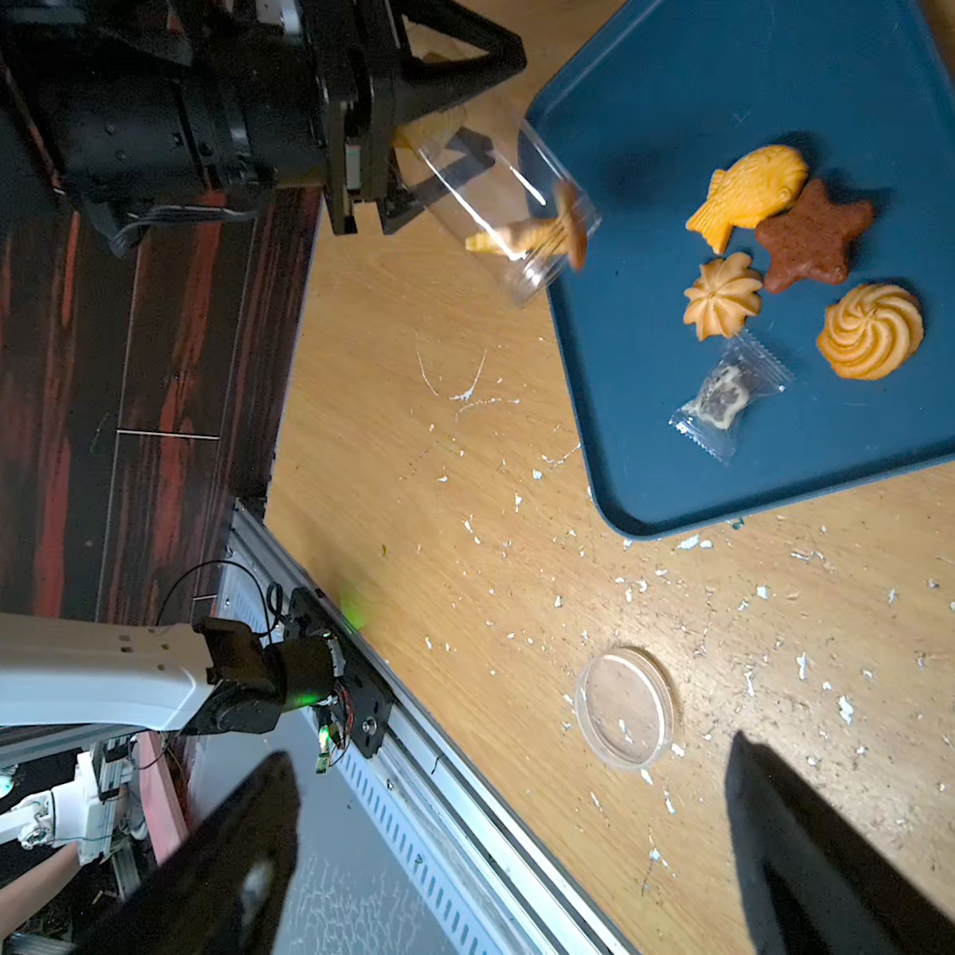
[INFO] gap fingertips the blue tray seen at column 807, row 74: 33.8 cm
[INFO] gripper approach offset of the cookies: 21.4 cm
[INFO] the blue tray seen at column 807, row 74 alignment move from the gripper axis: right 15.2 cm, up 13.7 cm
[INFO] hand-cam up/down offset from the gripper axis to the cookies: up 6.7 cm
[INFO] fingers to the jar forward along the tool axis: 23.6 cm
